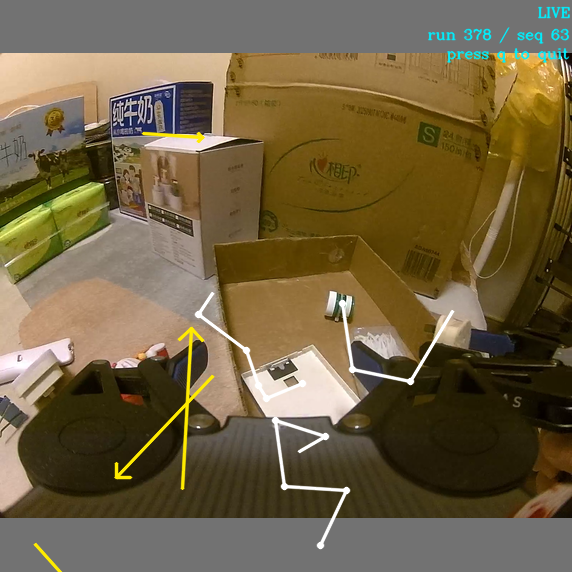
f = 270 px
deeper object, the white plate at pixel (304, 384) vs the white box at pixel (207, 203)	the white box
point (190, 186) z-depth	0.297 m
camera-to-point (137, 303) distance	0.318 m
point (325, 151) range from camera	0.335 m
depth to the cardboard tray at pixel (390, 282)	0.320 m
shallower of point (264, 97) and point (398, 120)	point (398, 120)
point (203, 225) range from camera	0.326 m
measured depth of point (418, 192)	0.309 m
